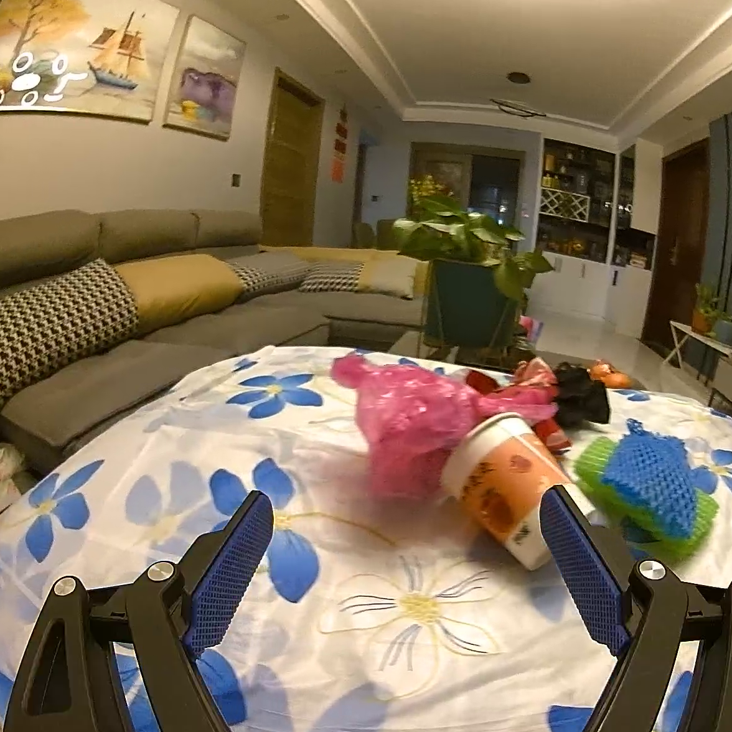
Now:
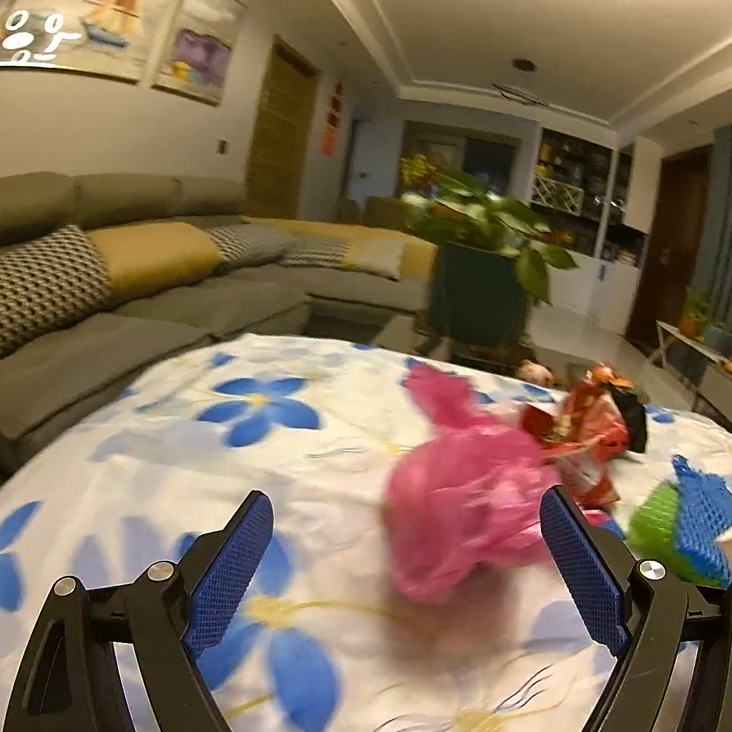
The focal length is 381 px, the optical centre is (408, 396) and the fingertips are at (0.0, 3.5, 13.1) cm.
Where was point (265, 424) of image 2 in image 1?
[279, 404]
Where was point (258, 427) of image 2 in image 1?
[274, 406]
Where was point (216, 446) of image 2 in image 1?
[241, 418]
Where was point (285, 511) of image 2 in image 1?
[290, 456]
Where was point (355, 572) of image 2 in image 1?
[338, 496]
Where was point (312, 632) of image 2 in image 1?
[300, 533]
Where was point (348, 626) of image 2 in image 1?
[328, 530]
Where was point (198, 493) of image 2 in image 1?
[228, 446]
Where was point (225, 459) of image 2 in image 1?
[248, 425]
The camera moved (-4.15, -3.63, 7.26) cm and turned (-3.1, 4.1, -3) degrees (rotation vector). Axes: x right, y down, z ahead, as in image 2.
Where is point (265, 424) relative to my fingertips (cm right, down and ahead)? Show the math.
Match in image 1: (279, 404)
Lens distortion: small
Corrected for the turn = (279, 404) rotated by (3.1, -4.1, 3) degrees = (248, 376)
Shift in y = 376 - 424 = -48 px
Pixels from centre = 376 - 396 = -20 px
Depth = (focal length * move down - pixels from centre * move ahead) / shift = (381 * (-3.63) - (-20) * 7.26) / (-48) = (-1383.03 - (-145.2)) / (-48) = -1237.83 / (-48) = 25.8 cm
Right of the camera ~ -10.2 cm
Down from the camera ~ 2.0 cm
From the fingertips = (right, down, depth) - fingertips = (-10.2, 2.0, 25.8) - (0.0, 3.5, 13.1) = (-10.2, -1.5, 12.7) cm
Between the fingers? no
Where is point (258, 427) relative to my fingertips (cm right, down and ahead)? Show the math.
Match in image 1: (274, 406)
Lens distortion: small
Corrected for the turn = (274, 406) rotated by (3.1, -4.1, 3) degrees = (243, 377)
Shift in y = 377 - 427 = -50 px
Pixels from centre = 377 - 396 = -19 px
Depth = (focal length * move down - pixels from centre * move ahead) / shift = (381 * (-3.63) - (-19) * 7.26) / (-50) = (-1383.03 - (-137.94)) / (-50) = -1245.09 / (-50) = 24.9 cm
Right of the camera ~ -10.4 cm
Down from the camera ~ 2.1 cm
From the fingertips = (right, down, depth) - fingertips = (-10.4, 2.1, 24.9) - (0.0, 3.5, 13.1) = (-10.4, -1.4, 11.8) cm
Between the fingers? no
